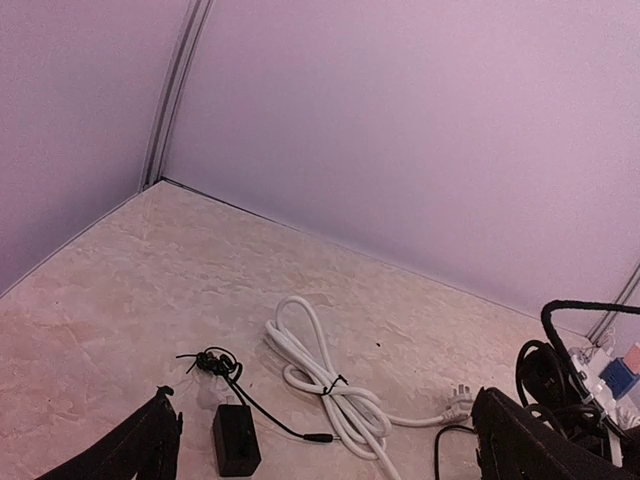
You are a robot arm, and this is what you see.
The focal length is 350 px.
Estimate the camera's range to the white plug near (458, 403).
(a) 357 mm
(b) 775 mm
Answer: a
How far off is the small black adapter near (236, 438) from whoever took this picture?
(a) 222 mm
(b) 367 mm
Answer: a
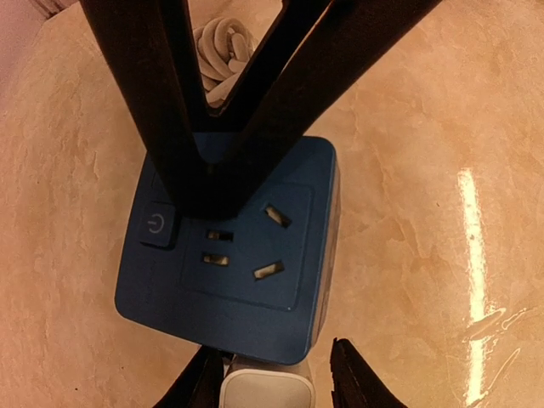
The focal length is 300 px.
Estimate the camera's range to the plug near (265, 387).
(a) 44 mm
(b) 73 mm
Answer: b
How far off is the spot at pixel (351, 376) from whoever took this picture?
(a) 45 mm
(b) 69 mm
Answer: b
